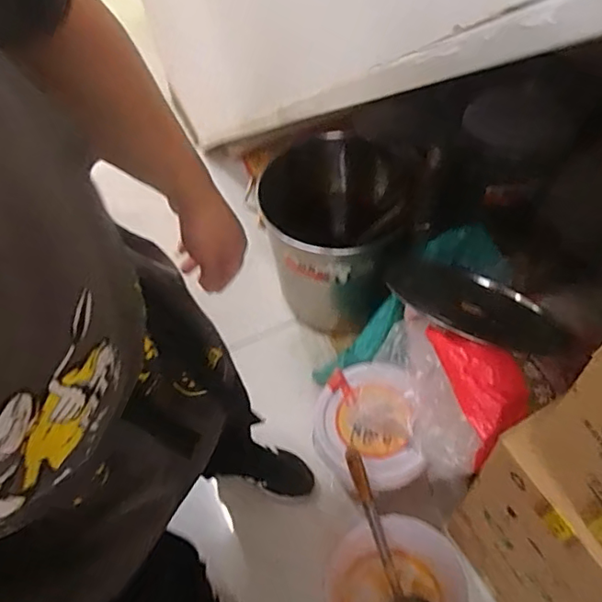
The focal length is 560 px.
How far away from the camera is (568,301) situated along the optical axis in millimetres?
1048

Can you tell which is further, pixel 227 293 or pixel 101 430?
pixel 227 293

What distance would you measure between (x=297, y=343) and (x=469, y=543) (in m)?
0.616

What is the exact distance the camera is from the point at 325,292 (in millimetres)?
1441

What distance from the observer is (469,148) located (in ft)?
3.952

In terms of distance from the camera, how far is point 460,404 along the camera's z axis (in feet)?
2.781

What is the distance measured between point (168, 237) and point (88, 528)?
0.321m

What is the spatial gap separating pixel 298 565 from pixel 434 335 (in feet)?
1.846

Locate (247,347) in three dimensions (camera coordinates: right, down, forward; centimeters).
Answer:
(-13.0, 11.6, 137.2)

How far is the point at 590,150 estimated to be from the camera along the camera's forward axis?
106.0cm

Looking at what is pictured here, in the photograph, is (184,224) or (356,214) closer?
(184,224)

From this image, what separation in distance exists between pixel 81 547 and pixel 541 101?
1082 mm

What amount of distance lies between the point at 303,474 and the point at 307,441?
0.243ft

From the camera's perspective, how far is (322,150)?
1.326 m

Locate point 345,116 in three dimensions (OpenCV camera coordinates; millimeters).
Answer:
(102, -422, 1289)

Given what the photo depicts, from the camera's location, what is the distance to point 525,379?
847 mm

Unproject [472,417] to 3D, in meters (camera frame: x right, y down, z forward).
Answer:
(0.264, 0.179, 0.832)

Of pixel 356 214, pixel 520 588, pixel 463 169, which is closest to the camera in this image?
pixel 520 588

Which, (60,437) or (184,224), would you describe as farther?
(184,224)

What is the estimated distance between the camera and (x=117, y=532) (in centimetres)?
55.5

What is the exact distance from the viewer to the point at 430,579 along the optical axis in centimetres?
102.6

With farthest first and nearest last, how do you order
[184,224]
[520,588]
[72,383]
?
[520,588] → [184,224] → [72,383]

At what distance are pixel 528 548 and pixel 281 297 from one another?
86.8cm
